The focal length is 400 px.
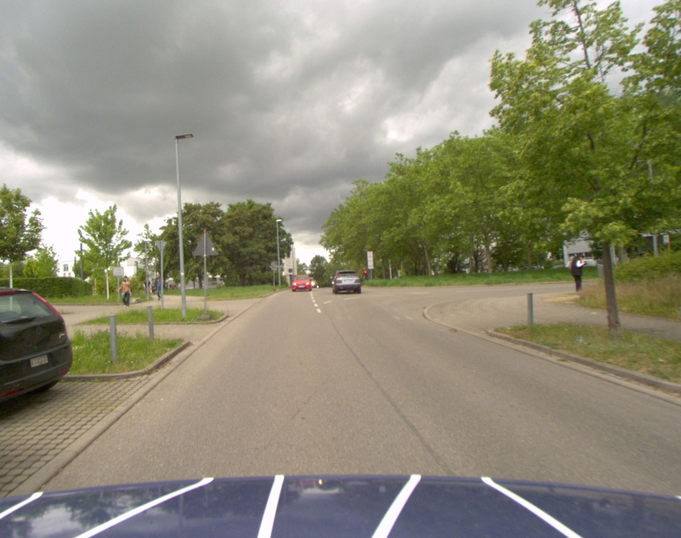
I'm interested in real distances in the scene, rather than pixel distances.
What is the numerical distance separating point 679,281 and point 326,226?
5561 cm

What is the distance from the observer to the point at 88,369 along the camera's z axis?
228 inches

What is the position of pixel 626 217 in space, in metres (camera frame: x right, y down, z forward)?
(4.03, -0.74, 6.53)

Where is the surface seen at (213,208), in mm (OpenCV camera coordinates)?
(-14628, -6859, 44067)

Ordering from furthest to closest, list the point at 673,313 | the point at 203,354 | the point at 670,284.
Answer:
1. the point at 670,284
2. the point at 673,313
3. the point at 203,354

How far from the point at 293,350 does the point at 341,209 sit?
157ft

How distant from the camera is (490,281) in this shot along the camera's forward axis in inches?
1255

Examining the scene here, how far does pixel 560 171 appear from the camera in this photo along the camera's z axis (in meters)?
7.20

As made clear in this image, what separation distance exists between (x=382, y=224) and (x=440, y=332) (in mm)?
38780

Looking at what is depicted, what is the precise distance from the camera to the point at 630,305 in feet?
38.5

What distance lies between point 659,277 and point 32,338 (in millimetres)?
14491

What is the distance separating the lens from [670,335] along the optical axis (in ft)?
30.0

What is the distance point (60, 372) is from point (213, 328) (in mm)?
7363

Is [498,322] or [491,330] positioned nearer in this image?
[491,330]

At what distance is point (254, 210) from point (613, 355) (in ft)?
141

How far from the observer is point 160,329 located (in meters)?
11.4

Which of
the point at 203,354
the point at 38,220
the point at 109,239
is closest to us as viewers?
the point at 203,354

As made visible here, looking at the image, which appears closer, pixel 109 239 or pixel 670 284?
pixel 670 284

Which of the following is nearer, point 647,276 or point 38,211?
point 647,276

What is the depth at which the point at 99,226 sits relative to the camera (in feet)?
76.7

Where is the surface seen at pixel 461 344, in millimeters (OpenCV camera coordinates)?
(2664, 1738, 9748)

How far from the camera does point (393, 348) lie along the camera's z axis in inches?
361

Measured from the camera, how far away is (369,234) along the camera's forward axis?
5439 centimetres
